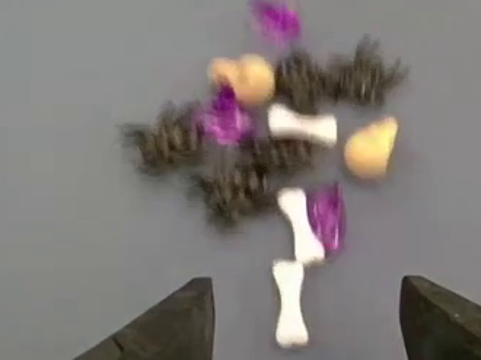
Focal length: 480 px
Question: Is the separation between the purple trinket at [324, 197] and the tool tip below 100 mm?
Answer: Yep.

